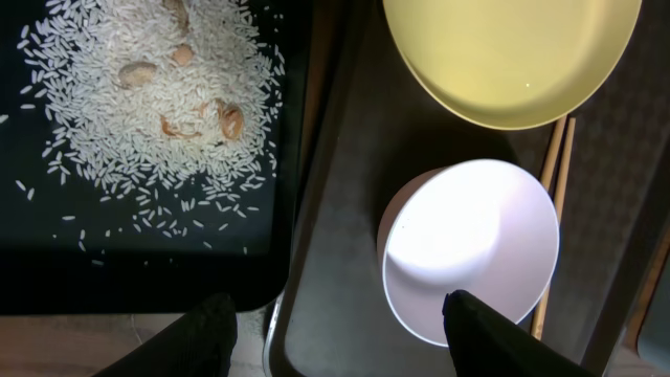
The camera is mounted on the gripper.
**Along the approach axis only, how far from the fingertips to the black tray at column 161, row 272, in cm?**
9 cm in the pointing direction.

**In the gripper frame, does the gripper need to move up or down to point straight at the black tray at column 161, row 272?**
The gripper should go down.

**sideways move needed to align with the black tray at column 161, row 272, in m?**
0.11 m left, roughly.

